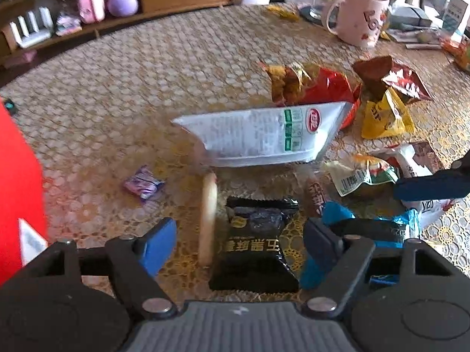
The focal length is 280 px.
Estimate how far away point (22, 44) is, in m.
1.213
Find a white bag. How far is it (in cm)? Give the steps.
Position in the image: (262, 134)
Edges: (260, 108), (265, 165)
Apparent span = √((265 - 260)² + (165 - 108)²) = 57 px
Physical span ≈ 4.3 cm
Depth = focal length × physical span / apparent span = 280 × 4.3 / 57 = 21.1 cm
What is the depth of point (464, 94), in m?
0.362
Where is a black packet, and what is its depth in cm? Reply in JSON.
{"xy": [254, 243], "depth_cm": 17.3}
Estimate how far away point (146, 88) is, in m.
0.335
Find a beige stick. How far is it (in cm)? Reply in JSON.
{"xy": [207, 217], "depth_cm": 21.0}
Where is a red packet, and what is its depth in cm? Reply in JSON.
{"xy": [326, 86], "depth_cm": 22.4}
